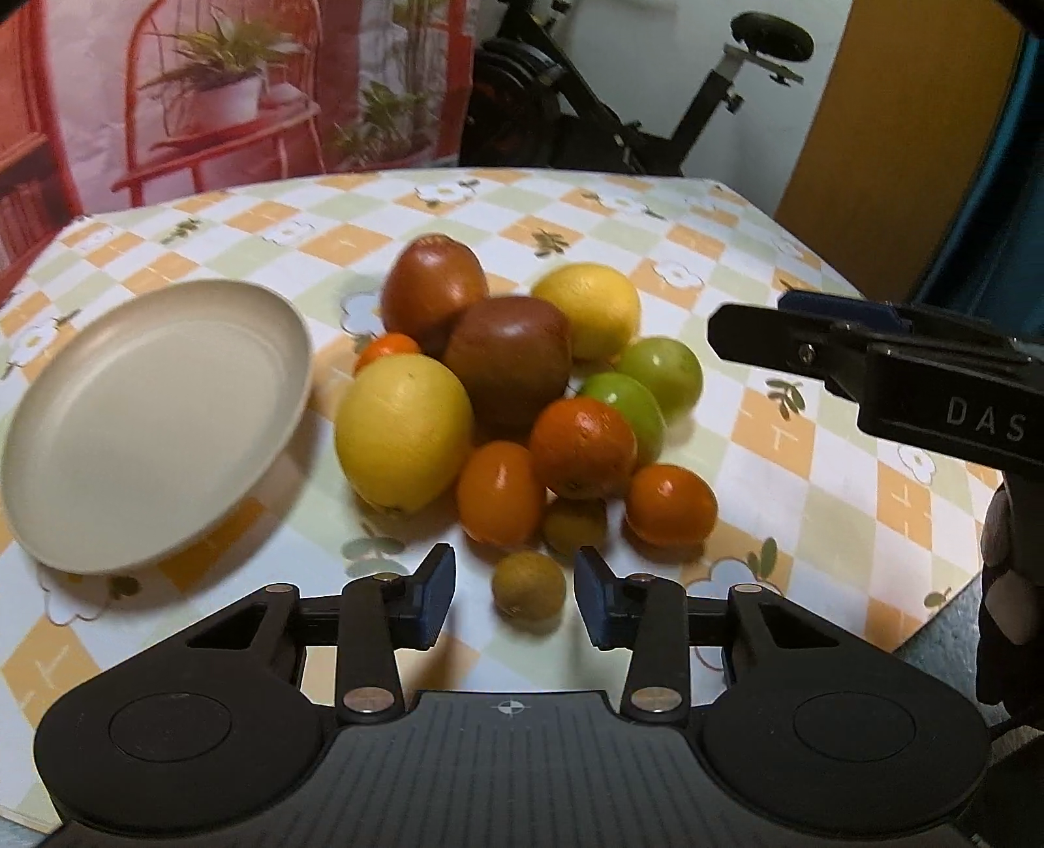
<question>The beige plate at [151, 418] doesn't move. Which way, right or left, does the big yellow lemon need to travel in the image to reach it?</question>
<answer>left</answer>
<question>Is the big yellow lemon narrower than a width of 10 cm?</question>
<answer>Yep</answer>
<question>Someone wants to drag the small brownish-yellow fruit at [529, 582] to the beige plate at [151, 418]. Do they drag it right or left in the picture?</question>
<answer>left</answer>
